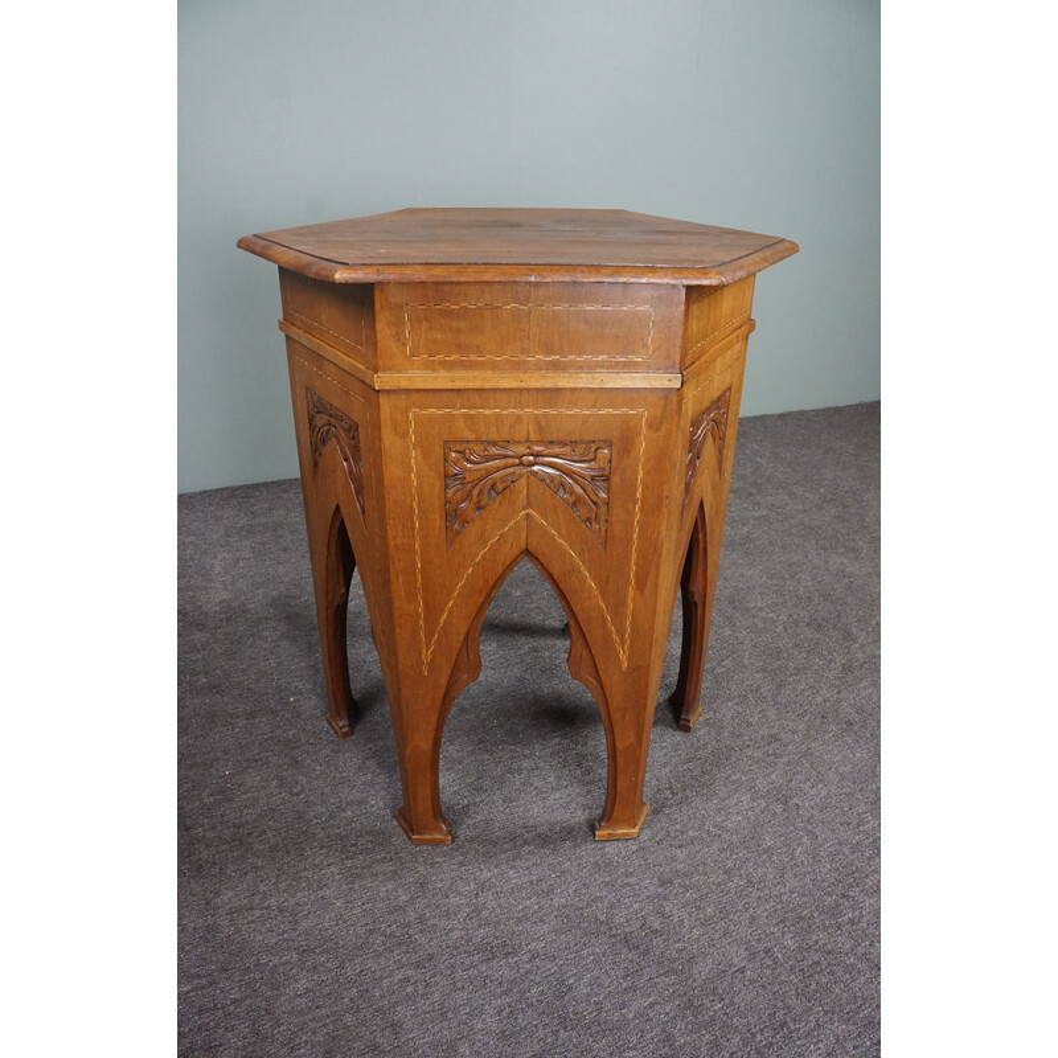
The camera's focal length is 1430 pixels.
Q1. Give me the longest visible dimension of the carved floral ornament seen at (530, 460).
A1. 0.19 meters

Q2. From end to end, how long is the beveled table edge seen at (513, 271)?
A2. 0.62 meters

